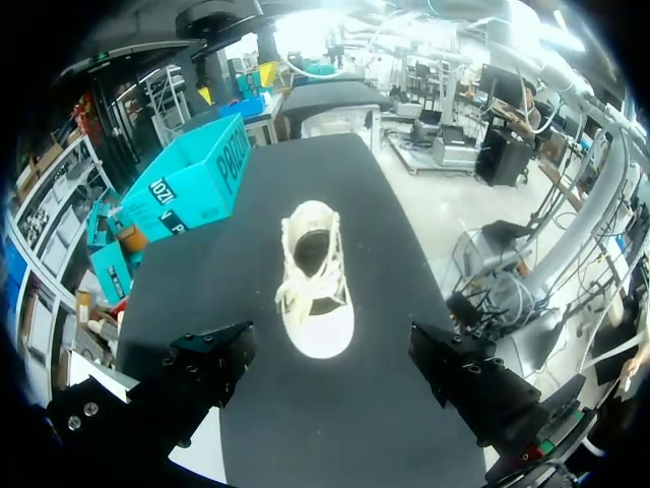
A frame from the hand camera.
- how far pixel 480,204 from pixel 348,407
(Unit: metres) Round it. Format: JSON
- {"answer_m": 1.9}
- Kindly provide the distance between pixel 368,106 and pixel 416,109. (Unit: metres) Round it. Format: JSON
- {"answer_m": 2.1}
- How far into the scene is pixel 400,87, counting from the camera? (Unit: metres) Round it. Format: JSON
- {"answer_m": 2.7}
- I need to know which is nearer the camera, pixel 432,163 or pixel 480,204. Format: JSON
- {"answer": "pixel 480,204"}
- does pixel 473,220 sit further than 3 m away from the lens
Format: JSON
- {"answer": false}
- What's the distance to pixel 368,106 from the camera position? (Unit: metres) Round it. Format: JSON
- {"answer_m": 1.1}
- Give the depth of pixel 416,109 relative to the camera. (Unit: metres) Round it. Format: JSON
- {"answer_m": 2.5}
